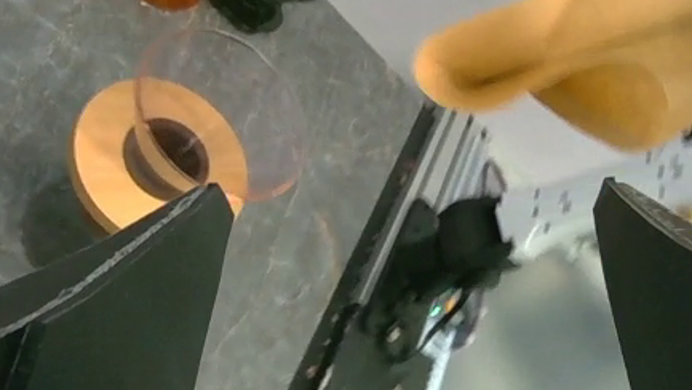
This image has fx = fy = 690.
gripper pushed 3 cm where it points... still short of the brown paper coffee filter located at 630,87? Yes or no?
Yes.

Where is the brown paper coffee filter located at 630,87 left-right relative to the gripper fingers, and how far?
6.7 cm to the right.

